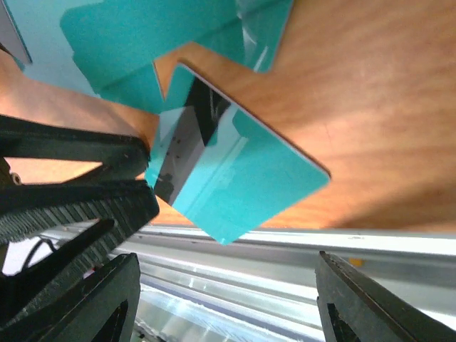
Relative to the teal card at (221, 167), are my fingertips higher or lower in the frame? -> lower
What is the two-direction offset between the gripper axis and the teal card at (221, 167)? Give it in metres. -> left 0.002 metres, up 0.029 metres
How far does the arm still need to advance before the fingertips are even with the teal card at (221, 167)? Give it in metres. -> 0.019 metres
